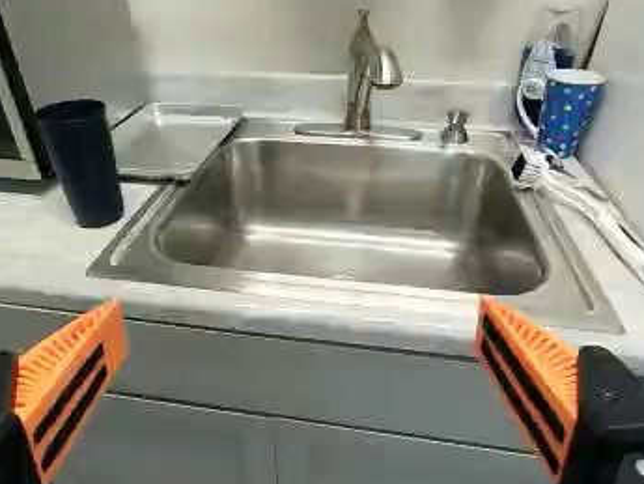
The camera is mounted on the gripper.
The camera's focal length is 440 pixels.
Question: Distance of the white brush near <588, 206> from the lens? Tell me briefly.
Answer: It's about 61.7 centimeters away.

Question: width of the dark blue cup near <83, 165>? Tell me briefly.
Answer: Close to 7.7 centimeters.

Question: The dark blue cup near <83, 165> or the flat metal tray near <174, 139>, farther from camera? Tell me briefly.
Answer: Probably the flat metal tray.

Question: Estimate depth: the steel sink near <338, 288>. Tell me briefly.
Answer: About 51.8 centimeters from the camera.

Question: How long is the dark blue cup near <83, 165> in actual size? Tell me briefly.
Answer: Best guess, 17.4 centimeters.

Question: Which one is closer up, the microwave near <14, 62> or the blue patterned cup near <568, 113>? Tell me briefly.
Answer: The microwave sits closer.

